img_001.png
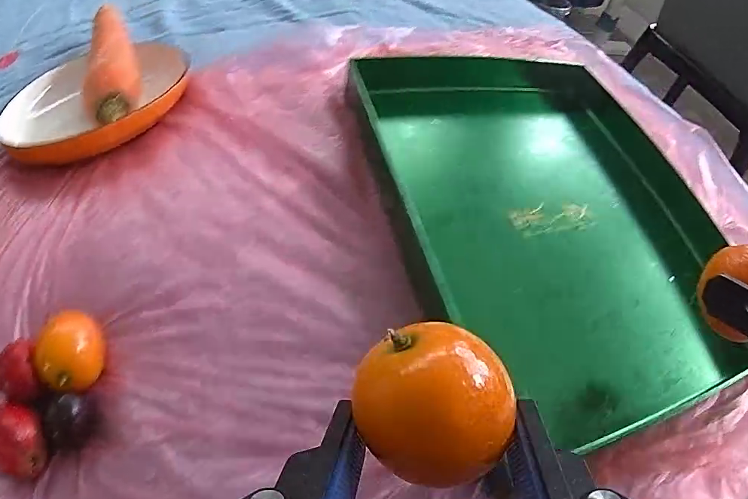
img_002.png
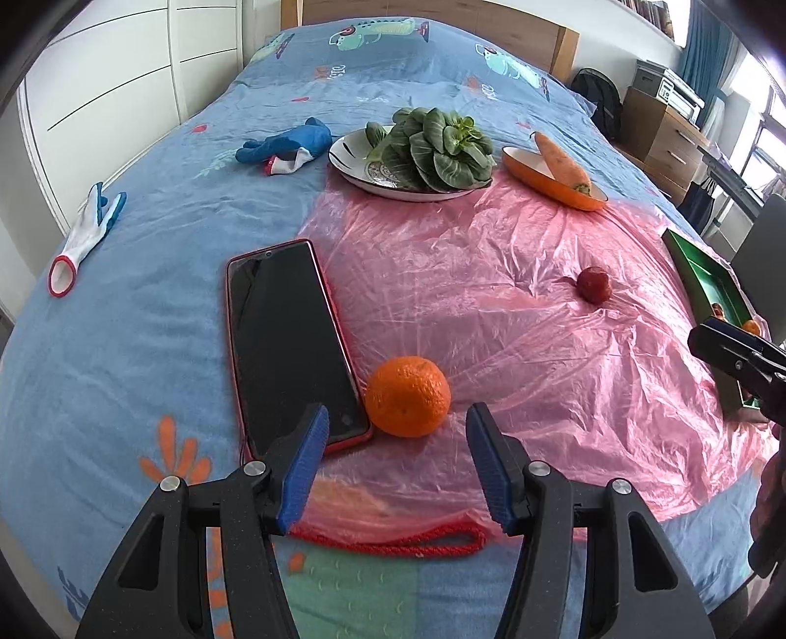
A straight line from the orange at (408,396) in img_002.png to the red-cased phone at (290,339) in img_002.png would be 0.085 m long.
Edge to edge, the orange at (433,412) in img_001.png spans 0.040 m.
